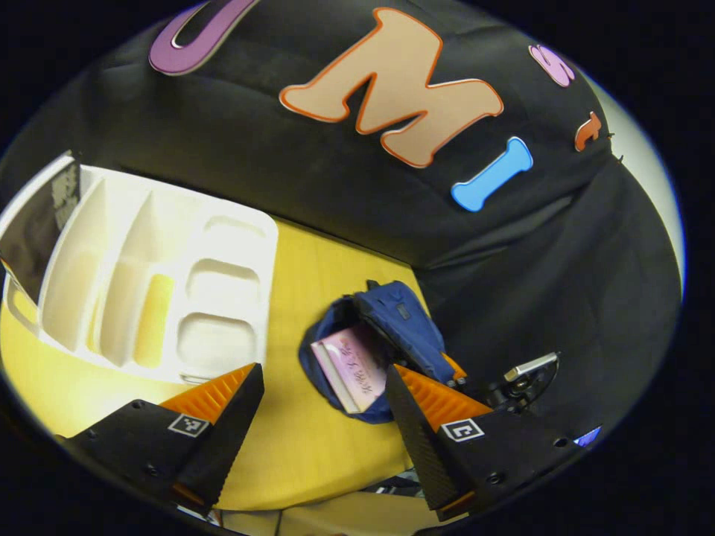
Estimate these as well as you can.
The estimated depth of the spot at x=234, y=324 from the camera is 223 mm.
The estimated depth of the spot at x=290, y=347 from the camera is 422 mm.
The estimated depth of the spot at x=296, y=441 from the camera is 303 mm.
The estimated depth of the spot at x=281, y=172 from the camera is 409 mm.
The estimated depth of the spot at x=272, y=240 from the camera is 290 mm.
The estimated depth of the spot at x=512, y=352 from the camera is 912 mm.
